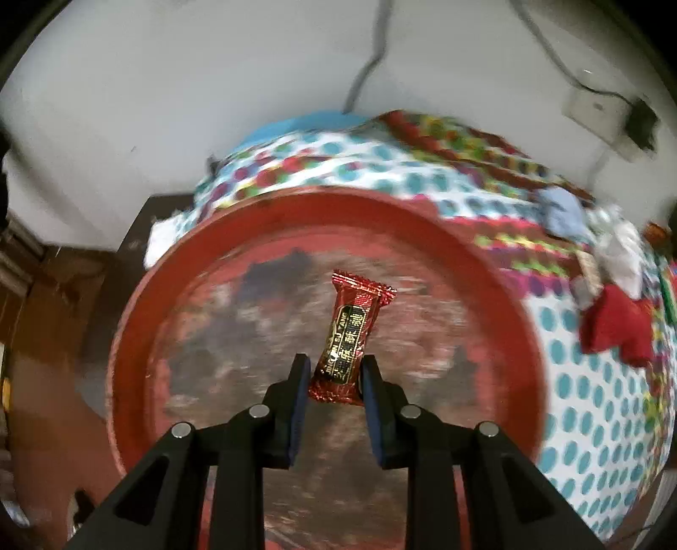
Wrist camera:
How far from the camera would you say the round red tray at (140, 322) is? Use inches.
6.5 in
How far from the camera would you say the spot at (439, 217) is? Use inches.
7.1 in
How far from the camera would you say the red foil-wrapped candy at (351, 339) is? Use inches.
4.7 in
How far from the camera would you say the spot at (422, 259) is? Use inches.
8.1 in
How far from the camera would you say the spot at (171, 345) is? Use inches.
7.2 in
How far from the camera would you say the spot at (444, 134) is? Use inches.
10.3 in
